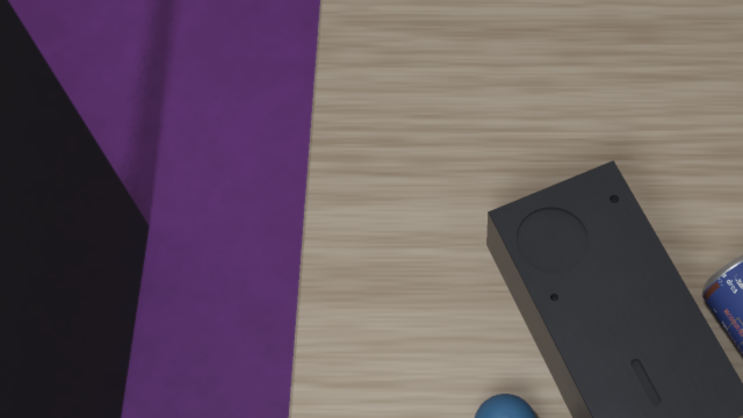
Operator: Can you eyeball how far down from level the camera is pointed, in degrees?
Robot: 64
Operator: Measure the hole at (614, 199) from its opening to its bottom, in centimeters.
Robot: 0.6
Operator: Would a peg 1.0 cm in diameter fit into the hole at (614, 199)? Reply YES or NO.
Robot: NO
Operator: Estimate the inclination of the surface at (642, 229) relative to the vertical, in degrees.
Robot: 90
